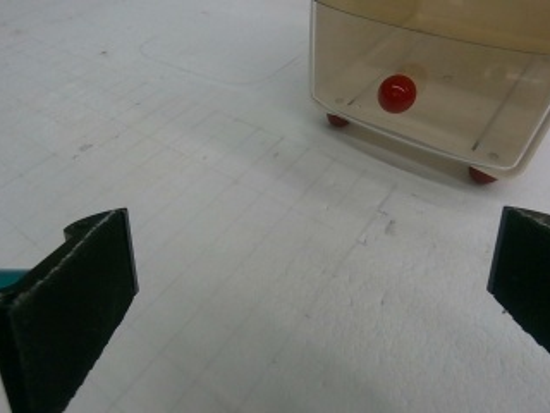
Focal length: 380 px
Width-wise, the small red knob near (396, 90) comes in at 1.6 cm.
